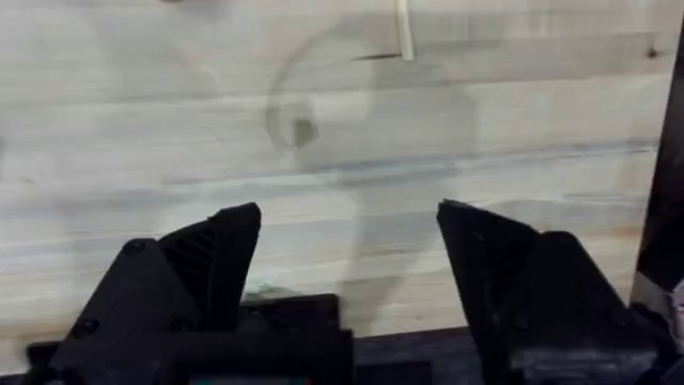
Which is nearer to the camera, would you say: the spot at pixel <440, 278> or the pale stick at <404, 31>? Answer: pale stick at <404, 31>
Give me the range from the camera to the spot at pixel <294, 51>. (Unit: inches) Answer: 15.6
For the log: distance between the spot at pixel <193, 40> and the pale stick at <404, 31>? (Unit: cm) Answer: 21.1
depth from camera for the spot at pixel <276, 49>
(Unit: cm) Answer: 39.5
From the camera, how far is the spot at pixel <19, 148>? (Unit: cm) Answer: 39.7
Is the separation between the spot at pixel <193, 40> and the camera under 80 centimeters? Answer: Yes
